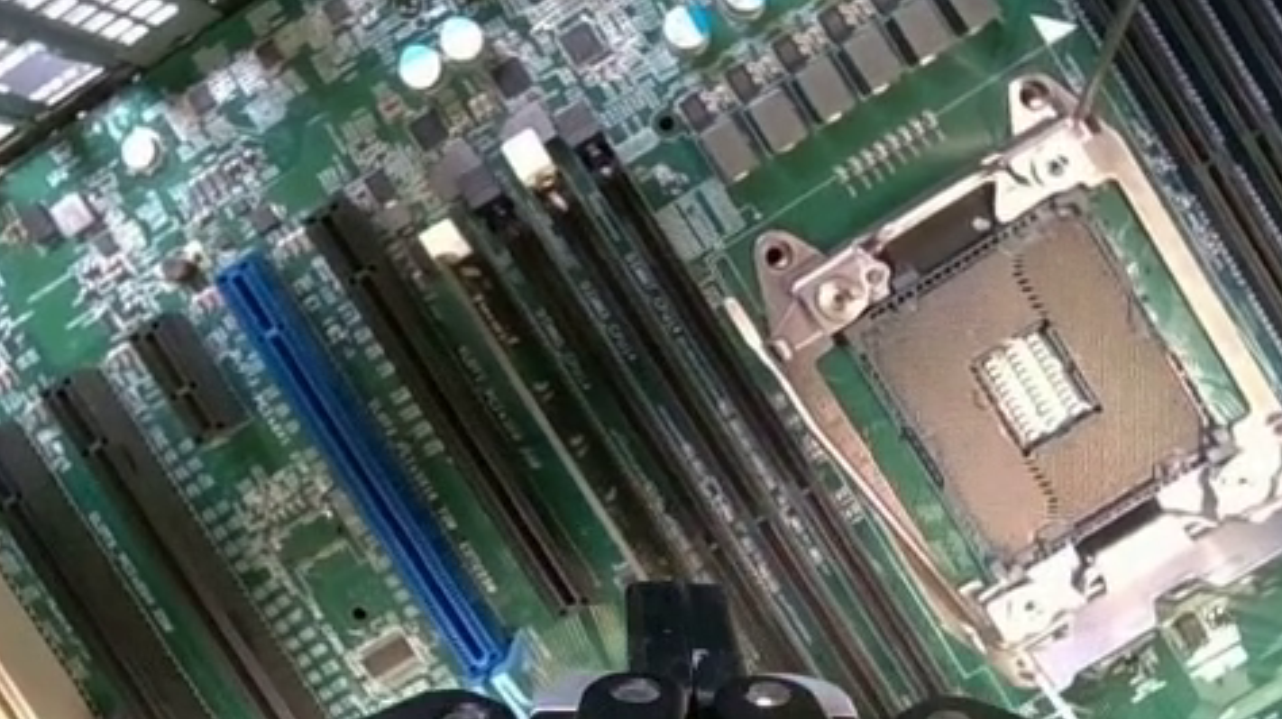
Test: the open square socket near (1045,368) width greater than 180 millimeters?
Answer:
no
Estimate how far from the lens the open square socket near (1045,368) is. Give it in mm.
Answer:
202 millimeters
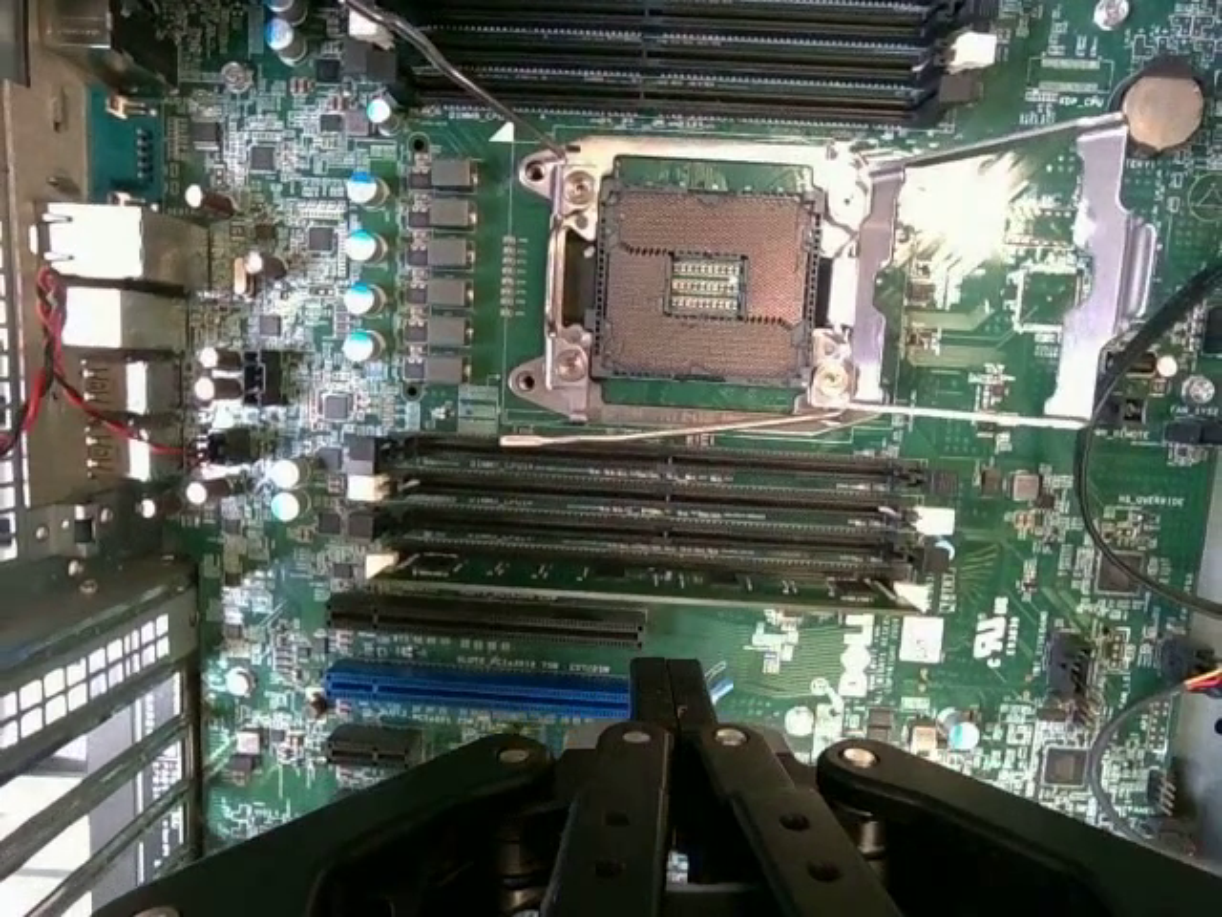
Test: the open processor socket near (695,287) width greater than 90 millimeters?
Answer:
no
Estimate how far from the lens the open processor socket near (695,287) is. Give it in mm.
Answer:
202 millimeters
